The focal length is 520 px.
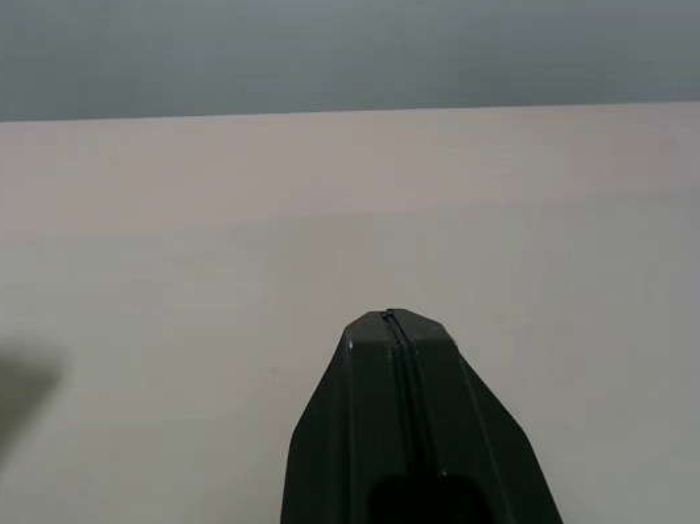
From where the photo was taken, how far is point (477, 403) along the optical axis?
0.07 m

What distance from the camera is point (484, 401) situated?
68mm

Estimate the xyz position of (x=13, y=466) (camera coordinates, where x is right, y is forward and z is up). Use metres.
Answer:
(-0.105, 0.155, -0.064)

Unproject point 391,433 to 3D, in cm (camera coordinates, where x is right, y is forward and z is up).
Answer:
(0.5, 6.2, -2.1)

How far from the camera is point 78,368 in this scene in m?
0.19

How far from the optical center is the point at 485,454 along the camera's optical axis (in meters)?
0.06

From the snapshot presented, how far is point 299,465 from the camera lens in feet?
0.20

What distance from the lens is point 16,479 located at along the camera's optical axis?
0.498ft

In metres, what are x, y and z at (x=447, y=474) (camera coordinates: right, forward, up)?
(0.011, 0.059, -0.024)

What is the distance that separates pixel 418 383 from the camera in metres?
0.07

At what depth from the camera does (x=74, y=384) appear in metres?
0.18

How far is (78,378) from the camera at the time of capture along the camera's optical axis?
18.8cm
